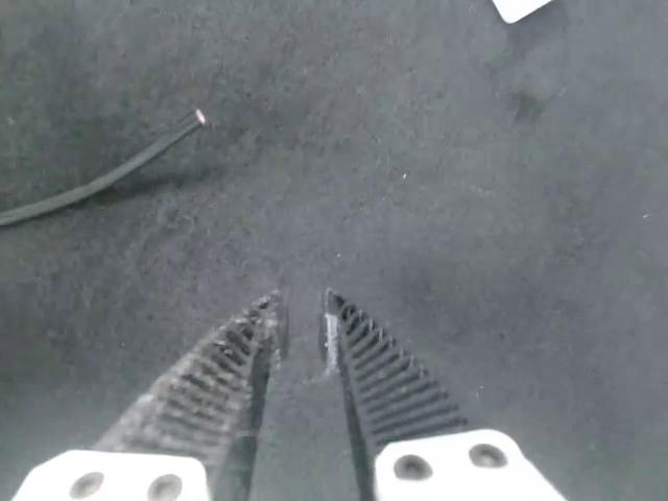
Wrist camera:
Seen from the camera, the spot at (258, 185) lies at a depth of 7.3 in.
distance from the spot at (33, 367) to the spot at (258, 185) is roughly 4.3 in
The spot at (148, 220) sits 7.1 in from the camera.
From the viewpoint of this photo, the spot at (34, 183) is 6.8 in away.
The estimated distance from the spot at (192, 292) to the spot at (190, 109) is 2.8 in.
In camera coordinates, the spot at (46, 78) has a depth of 6.7 in.
